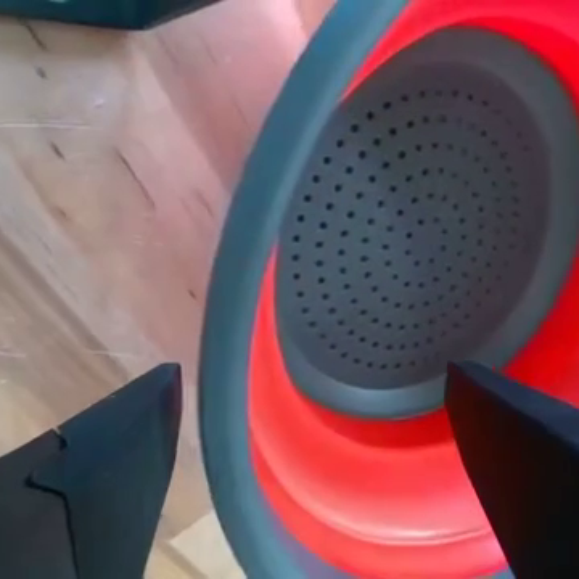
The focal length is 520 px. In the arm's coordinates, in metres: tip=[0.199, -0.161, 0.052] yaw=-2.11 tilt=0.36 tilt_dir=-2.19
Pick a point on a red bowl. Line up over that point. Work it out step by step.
Red bowl: pixel (505, 242)
Where the gripper would land: (235, 275)
Offset right in the picture ≈ 0.103 m
Offset up in the picture ≈ 0.002 m
Picture right, in the arm's axes = (cos(yaw), sin(yaw)) = (cos(-2.11), sin(-2.11)) = (-0.513, -0.858)
Picture up, in the arm's axes = (-sin(yaw), cos(yaw)) = (0.858, -0.513)
Move = offset right · picture right + offset up · picture up = 0.103 · (-0.513, -0.858) + 0.002 · (0.858, -0.513) = (-0.051, -0.089) m
Target = tip + move = (0.199, -0.161) + (-0.051, -0.089) = (0.148, -0.250) m
Length of the move = √((-0.051)² + (-0.089)²) = 0.103 m
Already lined up (within 0.02 m)? 0.103 ≥ 0.02, so no
